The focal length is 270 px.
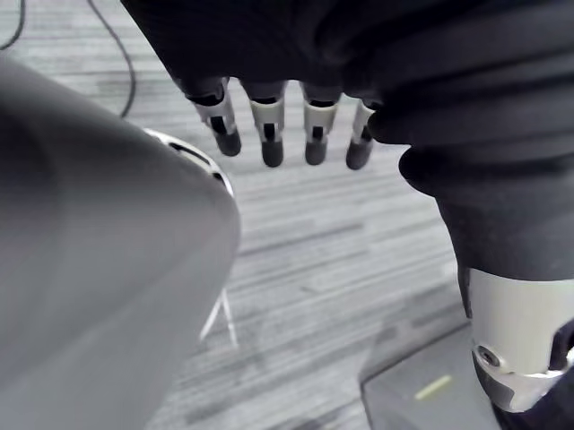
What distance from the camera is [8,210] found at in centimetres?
8.3

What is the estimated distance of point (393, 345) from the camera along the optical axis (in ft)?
2.337

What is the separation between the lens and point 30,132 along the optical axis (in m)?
0.096

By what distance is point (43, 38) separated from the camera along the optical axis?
0.503 meters

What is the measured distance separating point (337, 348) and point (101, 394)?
632mm

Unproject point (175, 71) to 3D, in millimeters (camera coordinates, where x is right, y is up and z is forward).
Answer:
(-40, 52, 91)

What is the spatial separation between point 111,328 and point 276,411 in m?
0.609

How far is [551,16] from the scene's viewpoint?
0.133 ft

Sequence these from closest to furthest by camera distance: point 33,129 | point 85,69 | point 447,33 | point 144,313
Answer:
point 447,33
point 33,129
point 144,313
point 85,69

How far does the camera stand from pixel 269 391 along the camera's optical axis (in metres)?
0.593

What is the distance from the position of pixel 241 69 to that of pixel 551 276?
10.2cm

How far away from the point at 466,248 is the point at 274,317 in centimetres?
59.4

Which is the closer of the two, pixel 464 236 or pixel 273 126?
pixel 464 236

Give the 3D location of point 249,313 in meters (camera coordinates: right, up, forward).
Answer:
(-0.100, -0.204, 0.606)

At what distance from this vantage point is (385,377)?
0.637 meters

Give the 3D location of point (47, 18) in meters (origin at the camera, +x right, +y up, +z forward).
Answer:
(-0.485, 0.404, 0.509)

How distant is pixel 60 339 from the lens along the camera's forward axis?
0.308ft

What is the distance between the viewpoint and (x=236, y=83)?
66.9 centimetres

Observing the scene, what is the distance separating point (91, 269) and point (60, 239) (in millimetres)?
16

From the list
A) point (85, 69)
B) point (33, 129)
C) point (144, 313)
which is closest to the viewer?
point (33, 129)

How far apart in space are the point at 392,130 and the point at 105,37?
725mm

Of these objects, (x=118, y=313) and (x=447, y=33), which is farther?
(x=118, y=313)
